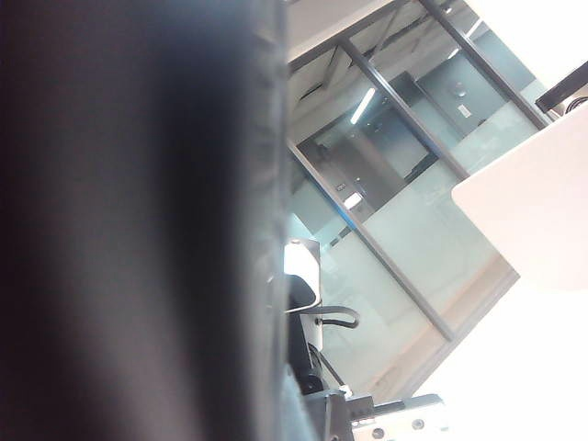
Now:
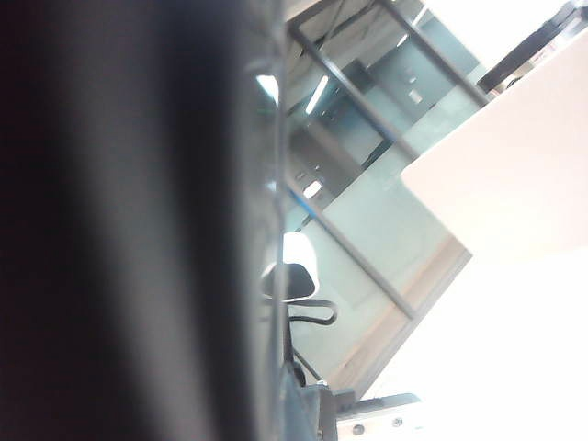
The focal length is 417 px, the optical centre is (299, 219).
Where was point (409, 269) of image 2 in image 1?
[449, 288]
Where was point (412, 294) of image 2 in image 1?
[451, 314]
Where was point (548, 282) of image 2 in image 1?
out of view
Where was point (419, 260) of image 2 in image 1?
[460, 279]
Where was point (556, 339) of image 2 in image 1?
out of view
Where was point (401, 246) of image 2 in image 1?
[441, 263]
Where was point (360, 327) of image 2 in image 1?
[395, 343]
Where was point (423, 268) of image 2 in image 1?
[464, 288]
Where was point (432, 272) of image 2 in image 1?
[473, 292]
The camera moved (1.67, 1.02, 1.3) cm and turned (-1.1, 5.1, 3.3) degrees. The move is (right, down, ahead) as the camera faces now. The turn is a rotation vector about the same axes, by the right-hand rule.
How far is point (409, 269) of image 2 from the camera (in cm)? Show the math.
Same point in image 1: (449, 288)
Lens distortion: small
Without the rotation = (449, 288) rotated by (1.1, -5.1, -3.3) degrees = (411, 271)
Parallax in x = 411 − 409 = 2 px, too small to triangulate
Depth ≈ 317.9 cm
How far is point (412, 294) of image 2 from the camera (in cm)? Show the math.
Same point in image 1: (451, 314)
Lens distortion: small
Without the rotation = (451, 314) rotated by (1.1, -5.1, -3.3) degrees = (414, 296)
Parallax in x = 414 − 412 = 2 px, too small to triangulate
Depth ≈ 313.5 cm
